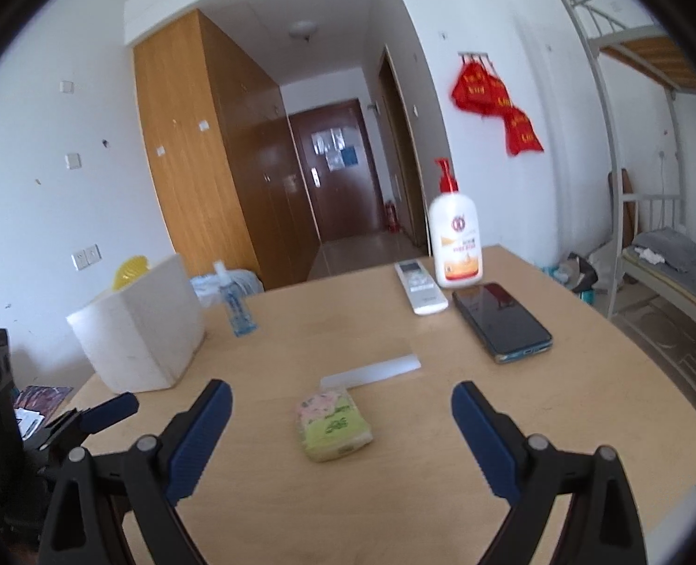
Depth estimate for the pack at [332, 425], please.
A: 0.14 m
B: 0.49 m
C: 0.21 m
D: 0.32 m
C
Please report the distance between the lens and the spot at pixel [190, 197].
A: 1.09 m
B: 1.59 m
B
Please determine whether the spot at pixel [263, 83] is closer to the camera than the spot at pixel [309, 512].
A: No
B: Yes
A
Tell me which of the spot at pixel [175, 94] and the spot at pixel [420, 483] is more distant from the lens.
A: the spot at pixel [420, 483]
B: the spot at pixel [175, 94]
B
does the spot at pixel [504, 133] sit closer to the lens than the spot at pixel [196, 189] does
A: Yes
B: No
A
